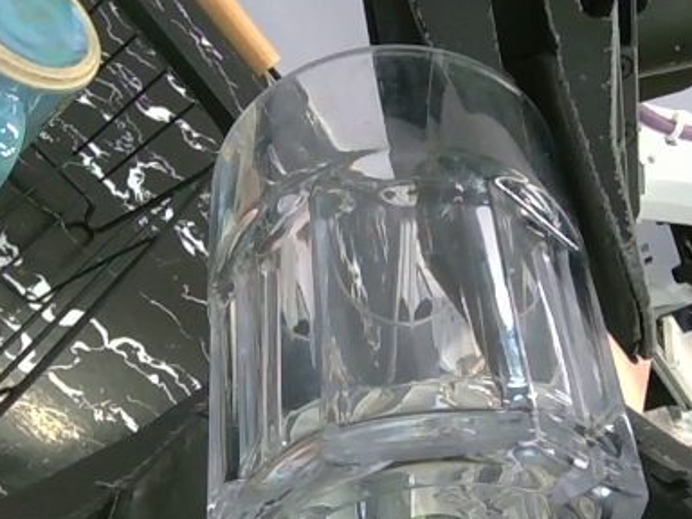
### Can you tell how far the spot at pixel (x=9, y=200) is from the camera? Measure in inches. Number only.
20.2

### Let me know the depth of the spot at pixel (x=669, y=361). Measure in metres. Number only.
1.385

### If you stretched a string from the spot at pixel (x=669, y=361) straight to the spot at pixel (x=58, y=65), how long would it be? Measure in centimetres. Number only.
132.0

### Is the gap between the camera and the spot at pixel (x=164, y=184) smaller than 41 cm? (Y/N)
N.

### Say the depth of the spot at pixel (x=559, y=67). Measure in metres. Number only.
0.148

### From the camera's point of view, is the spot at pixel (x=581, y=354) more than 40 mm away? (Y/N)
Y.

